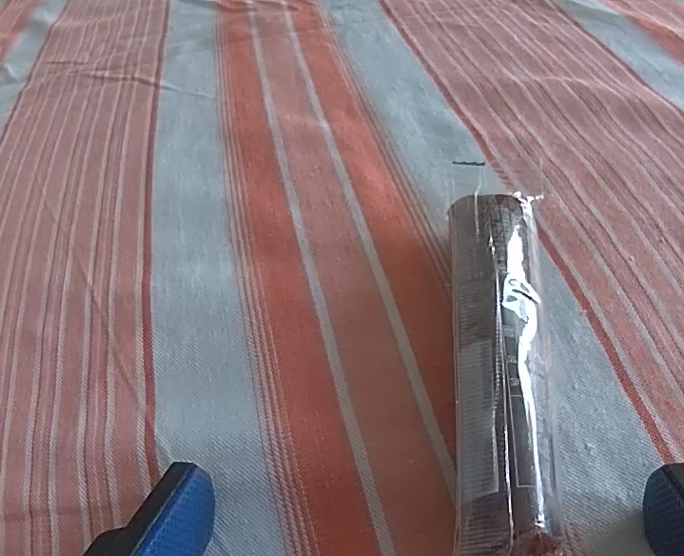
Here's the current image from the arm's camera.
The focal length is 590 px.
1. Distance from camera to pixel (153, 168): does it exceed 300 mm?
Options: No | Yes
No
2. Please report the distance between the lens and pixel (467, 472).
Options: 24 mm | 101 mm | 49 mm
101 mm
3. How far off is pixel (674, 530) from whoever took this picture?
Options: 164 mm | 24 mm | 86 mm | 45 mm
86 mm
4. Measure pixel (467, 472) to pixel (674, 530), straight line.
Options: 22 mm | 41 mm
41 mm
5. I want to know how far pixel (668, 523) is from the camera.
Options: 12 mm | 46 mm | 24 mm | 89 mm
89 mm
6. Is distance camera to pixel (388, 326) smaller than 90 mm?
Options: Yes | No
No
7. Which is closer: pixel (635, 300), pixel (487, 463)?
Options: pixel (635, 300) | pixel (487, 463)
pixel (487, 463)
